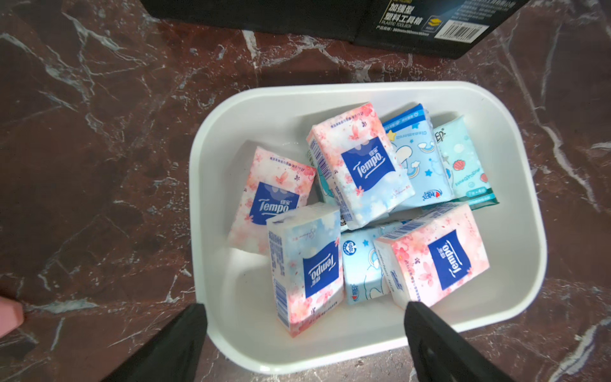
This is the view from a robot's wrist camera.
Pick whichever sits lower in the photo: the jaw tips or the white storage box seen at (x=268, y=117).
In the photo, the jaw tips appear lower than the white storage box seen at (x=268, y=117).
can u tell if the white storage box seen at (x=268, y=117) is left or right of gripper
The white storage box seen at (x=268, y=117)? left.
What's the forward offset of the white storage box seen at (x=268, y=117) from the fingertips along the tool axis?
Approx. 10.8 centimeters.
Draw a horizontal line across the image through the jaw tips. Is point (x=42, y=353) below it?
Yes.
